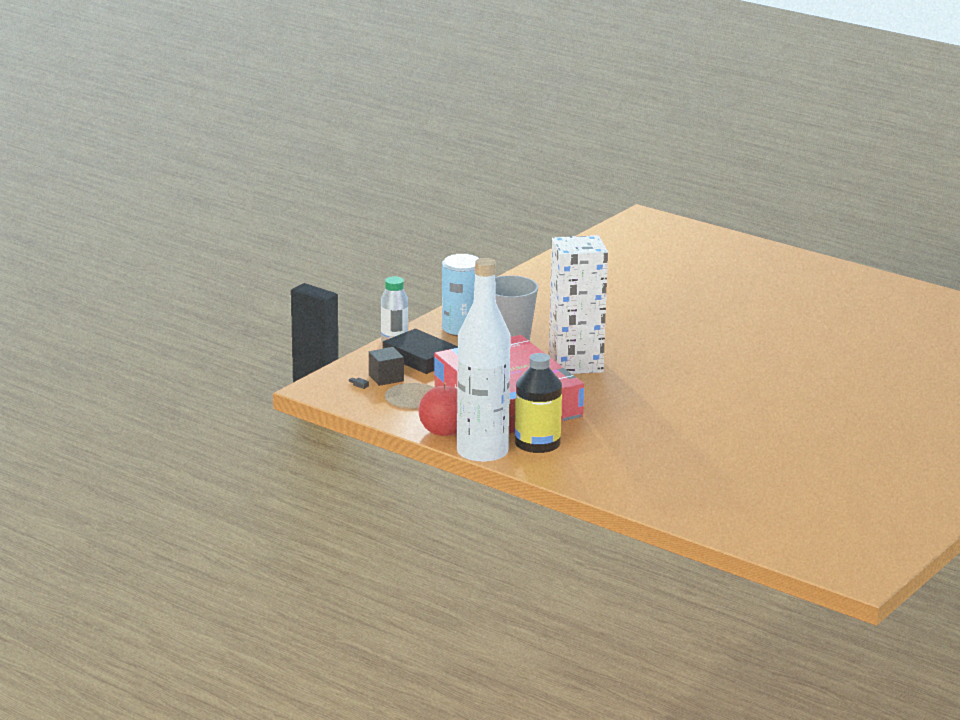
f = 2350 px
Assess if the spot at pixel [414, 626] is at a larger distance from the camera than the coaster at [407, 395]. Answer yes or no. Yes
is the box at [418, 349] further away than 3 m from cam
Answer yes or no. Yes
Which has the larger depth value, the spot at pixel [255, 251] or the bottle at [394, 309]? Of the two, the spot at pixel [255, 251] and the bottle at [394, 309], the farther is the spot at pixel [255, 251].
Estimate depth: the spot at pixel [517, 350]. The camera's distance to the spot at pixel [517, 350] comes out to 3.67 m.
Which object has the greater depth, the spot at pixel [514, 255] or the spot at pixel [414, 358]? Of the spot at pixel [514, 255] and the spot at pixel [414, 358], the one with the larger depth is the spot at pixel [514, 255].
